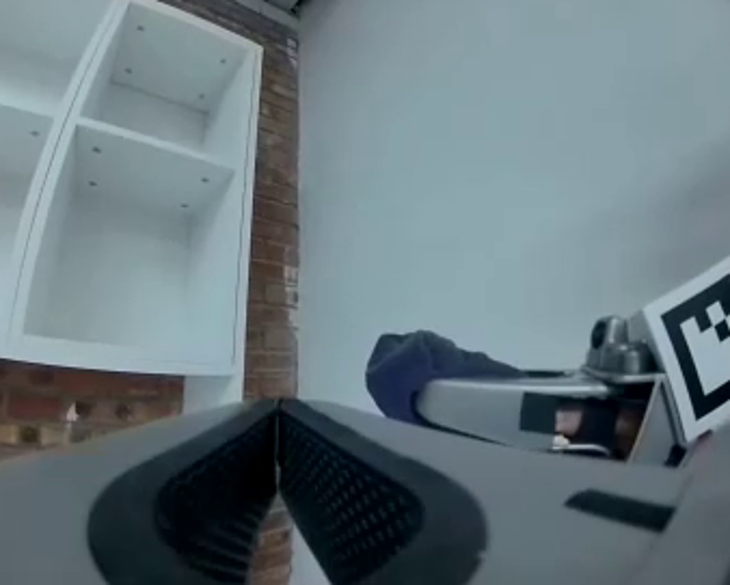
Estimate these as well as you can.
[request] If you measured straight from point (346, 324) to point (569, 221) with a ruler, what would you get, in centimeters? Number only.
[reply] 49.5
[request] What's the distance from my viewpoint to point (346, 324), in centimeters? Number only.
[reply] 77.3
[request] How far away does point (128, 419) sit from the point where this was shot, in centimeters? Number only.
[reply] 54.0
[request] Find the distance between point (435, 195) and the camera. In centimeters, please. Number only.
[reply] 64.9
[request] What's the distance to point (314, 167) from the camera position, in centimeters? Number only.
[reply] 91.8
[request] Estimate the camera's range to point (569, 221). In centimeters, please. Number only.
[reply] 48.6
